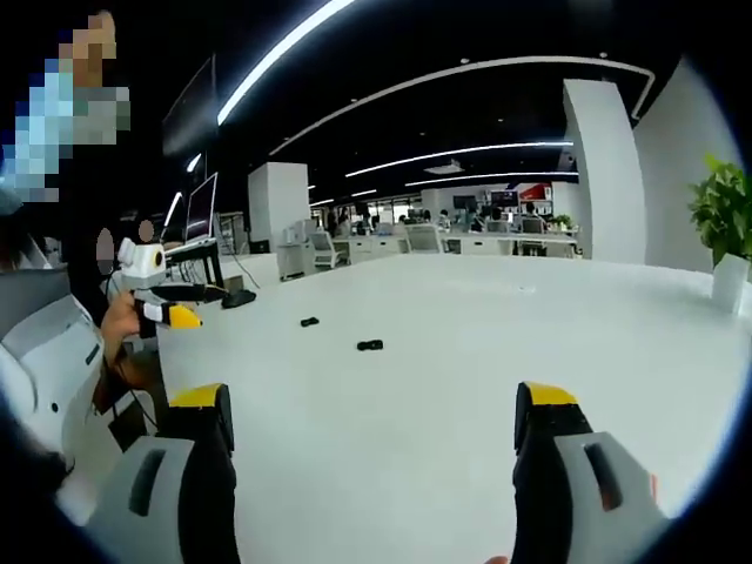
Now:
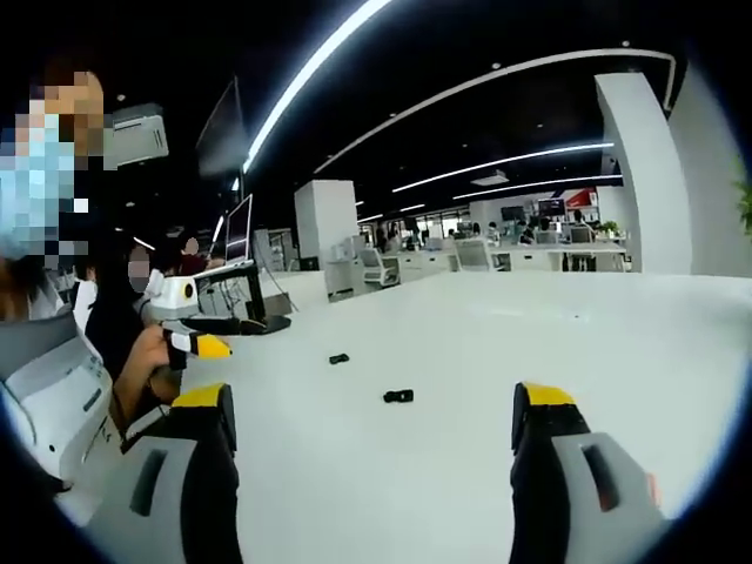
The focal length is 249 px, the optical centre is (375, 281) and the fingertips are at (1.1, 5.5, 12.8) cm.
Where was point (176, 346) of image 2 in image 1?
[148, 316]
